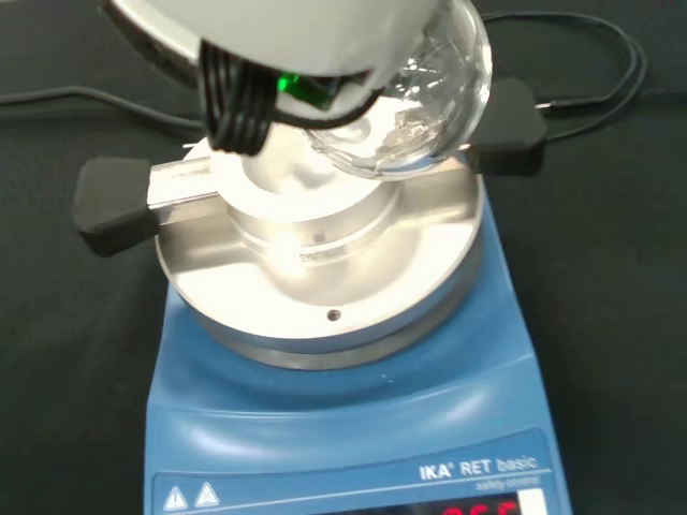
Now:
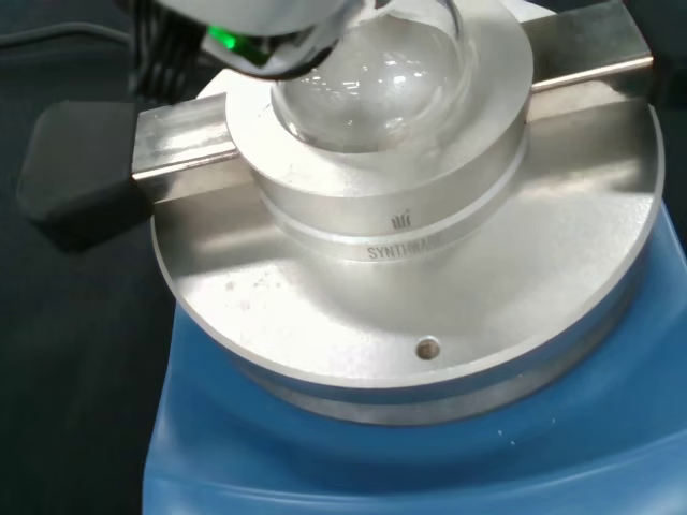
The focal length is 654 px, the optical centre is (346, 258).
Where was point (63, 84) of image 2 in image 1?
[66, 136]
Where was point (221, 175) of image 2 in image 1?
[206, 207]
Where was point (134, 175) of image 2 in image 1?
[150, 206]
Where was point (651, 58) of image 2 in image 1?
[468, 145]
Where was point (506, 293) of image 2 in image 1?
[383, 282]
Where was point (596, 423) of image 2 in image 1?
[440, 366]
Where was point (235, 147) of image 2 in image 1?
[216, 190]
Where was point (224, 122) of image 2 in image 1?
[209, 174]
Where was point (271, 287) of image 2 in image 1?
[235, 278]
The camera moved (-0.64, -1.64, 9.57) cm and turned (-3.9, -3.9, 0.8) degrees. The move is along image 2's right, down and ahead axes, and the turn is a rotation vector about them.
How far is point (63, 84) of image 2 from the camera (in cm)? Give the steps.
In image 1: (66, 136)
Lens distortion: small
Corrected for the turn = (66, 136) rotated by (3.9, 3.9, -0.8) degrees = (112, 97)
Disparity in x = 112 - 63 = 49 px
Pixels from centre = 112 - 346 = -234 px
Depth = (focal length * move right - pixels from centre * move ahead) / disparity = (654 * (-0.64) - (-234) * 9.57) / 49 = (-418.56 - (-2239.38)) / 49 = 1820.82 / 49 = 37.2 cm
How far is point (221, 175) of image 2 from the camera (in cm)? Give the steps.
In image 1: (206, 207)
Lens distortion: small
Corrected for the turn = (206, 207) rotated by (3.9, 3.9, -0.8) degrees = (250, 164)
Disparity in x = 250 - 221 = 29 px
Pixels from centre = 250 - 346 = -96 px
Depth = (focal length * move right - pixels from centre * move ahead) / disparity = (654 * (-0.64) - (-96) * 9.57) / 29 = (-418.56 - (-918.72)) / 29 = 500.16 / 29 = 17.2 cm
